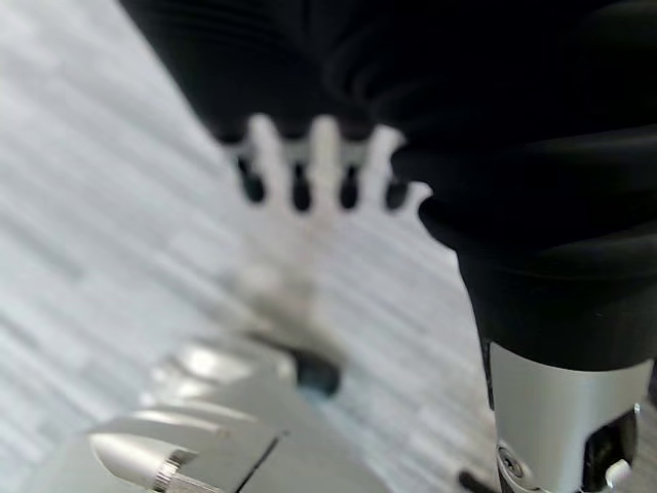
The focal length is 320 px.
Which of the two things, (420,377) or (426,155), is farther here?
(420,377)

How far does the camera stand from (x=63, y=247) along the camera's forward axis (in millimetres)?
589

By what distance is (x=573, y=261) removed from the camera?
0.206 ft

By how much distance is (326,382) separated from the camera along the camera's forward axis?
0.57m

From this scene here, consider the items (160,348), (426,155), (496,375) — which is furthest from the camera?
(160,348)

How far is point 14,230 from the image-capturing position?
586 mm

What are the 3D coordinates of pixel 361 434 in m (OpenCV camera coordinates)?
(0.044, 0.297, 0.564)

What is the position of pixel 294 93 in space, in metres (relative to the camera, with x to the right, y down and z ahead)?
(-0.012, -0.047, 0.089)

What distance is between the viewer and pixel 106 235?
59.7cm

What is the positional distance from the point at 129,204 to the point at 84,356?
0.923ft

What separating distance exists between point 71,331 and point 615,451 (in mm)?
722

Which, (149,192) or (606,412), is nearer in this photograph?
(606,412)

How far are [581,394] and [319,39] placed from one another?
0.10 meters

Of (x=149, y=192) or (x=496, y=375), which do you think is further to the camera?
(x=149, y=192)

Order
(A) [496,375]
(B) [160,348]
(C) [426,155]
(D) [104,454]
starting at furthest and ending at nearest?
(B) [160,348] > (D) [104,454] > (A) [496,375] > (C) [426,155]

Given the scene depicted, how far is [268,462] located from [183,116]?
68.8 cm

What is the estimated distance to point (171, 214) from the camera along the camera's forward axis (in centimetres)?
61.1

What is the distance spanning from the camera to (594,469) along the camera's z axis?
0.09m

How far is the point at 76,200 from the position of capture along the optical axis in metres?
0.61

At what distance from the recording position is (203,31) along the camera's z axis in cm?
7.1

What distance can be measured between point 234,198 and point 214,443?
0.52m

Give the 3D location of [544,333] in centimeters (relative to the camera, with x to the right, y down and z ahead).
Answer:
(4.6, 1.5, 7.2)

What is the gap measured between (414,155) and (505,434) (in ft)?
0.30
